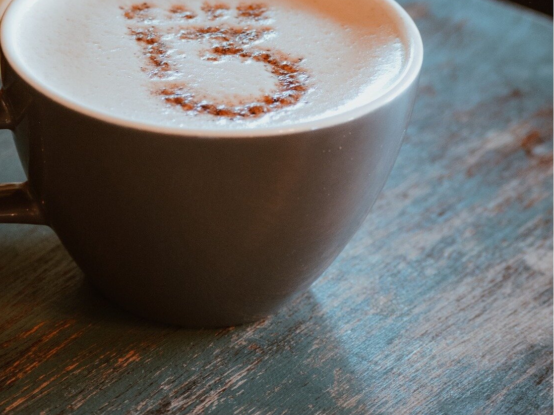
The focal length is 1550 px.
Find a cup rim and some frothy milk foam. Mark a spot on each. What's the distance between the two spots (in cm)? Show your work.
Cup rim: at (211, 133), depth ≈ 34.3 cm
Frothy milk foam: at (209, 39), depth ≈ 39.5 cm
Gap in the image plane ≈ 2.2 cm
Depth gap = 39.5 - 34.3 = 5.2 cm
Total distance = sqrt(gap in the image plane^2 + depth gap^2) = sqrt(2.2^2 + 5.2^2) = 5.6 cm
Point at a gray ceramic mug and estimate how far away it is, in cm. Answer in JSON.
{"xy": [175, 179], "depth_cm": 35.0}
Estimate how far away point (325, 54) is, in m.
0.391
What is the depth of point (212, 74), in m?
0.380
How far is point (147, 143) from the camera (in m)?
0.346
